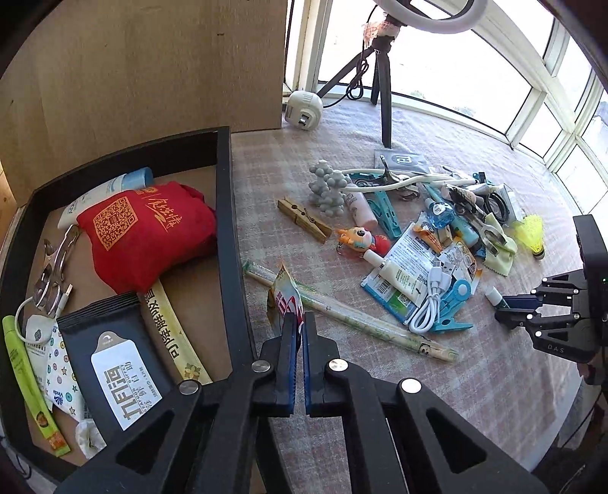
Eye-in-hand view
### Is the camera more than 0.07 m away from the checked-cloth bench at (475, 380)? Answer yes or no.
Yes.

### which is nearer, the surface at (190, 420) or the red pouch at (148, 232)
Looks like the surface at (190, 420).

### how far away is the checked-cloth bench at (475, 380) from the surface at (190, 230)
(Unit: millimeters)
Around 288 mm, point to point.

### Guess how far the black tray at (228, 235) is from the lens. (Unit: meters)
That's 0.147 m.

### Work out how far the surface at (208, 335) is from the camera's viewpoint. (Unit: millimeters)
The surface at (208, 335) sits about 157 mm away.

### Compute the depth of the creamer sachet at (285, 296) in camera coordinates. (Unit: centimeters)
13.4 cm or so.

